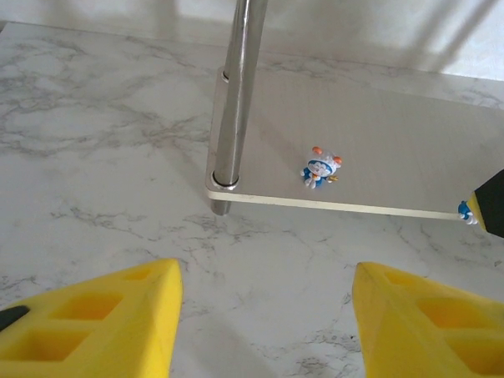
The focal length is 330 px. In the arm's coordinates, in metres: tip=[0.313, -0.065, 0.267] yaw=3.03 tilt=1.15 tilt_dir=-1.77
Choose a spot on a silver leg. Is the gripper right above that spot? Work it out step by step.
Silver leg: pixel (242, 58)
Going straight down, the gripper lands at: (211, 365)
Gap right in the image ~ -0.012 m (measured in the arm's xy plane; from this camera angle, the point appears right of the landing spot)
Gap up in the image ~ 0.156 m
Image right, in the arm's axes = (cos(yaw), sin(yaw)) = (cos(3.03), sin(3.03)) = (-0.994, 0.111)
Image up, in the arm's axes = (-sin(yaw), cos(yaw)) = (-0.111, -0.994)
Move = gap right * image right + gap up * image up = -0.012 * (-0.994, 0.111) + 0.156 * (-0.111, -0.994) = (-0.005, -0.156) m
Goal = tip + move = (0.313, -0.065) + (-0.005, -0.156) = (0.308, -0.221) m
Length of the move = sqrt((-0.005)**2 + (-0.156)**2) = 0.156 m
Lined up (within 0.02 m)? 0.156 >= 0.02, so no
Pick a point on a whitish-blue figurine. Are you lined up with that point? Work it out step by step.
Whitish-blue figurine: pixel (323, 164)
Going straight down, the gripper lands at: (211, 365)
Gap right in the image ~ 0.087 m
Gap up in the image ~ 0.175 m
Image right, in the arm's axes = (cos(yaw), sin(yaw)) = (cos(3.03), sin(3.03)) = (-0.994, 0.111)
Image up, in the arm's axes = (-sin(yaw), cos(yaw)) = (-0.111, -0.994)
Move = gap right * image right + gap up * image up = 0.087 * (-0.994, 0.111) + 0.175 * (-0.111, -0.994) = (-0.106, -0.164) m
Goal = tip + move = (0.313, -0.065) + (-0.106, -0.164) = (0.207, -0.229) m
Length of the move = sqrt((-0.106)**2 + (-0.164)**2) = 0.195 m
Lined up (within 0.02 m)? 0.195 >= 0.02, so no
